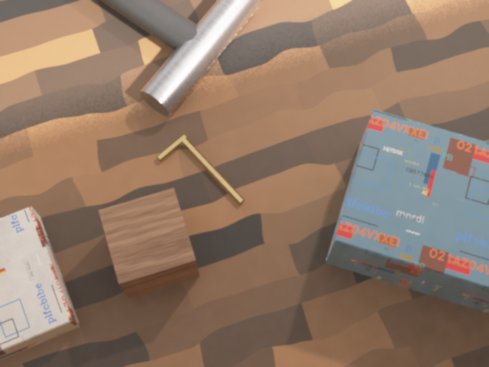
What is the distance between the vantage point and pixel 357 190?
524 mm

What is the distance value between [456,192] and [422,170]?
2.5 centimetres

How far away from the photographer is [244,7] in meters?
0.610

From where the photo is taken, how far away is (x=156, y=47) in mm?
626

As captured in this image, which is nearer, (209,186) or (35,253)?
(35,253)

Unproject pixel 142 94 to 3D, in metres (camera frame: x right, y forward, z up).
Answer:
(-0.073, 0.597, 0.064)

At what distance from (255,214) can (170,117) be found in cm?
9.6

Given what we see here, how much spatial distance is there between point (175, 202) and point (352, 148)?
14.4 cm

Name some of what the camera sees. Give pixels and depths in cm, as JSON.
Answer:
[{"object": "hex key", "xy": [203, 164], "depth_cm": 59.2}]

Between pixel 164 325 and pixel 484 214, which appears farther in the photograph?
pixel 164 325

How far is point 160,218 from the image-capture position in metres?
0.532

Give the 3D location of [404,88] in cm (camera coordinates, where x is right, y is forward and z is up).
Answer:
(11.8, 61.6, 7.0)

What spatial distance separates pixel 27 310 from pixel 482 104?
352 mm

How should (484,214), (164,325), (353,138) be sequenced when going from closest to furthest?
(484,214), (164,325), (353,138)

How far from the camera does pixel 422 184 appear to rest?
526 millimetres

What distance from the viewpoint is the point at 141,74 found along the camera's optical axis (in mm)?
619

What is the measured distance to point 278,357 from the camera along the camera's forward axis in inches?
21.86

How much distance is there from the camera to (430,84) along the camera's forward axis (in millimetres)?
617
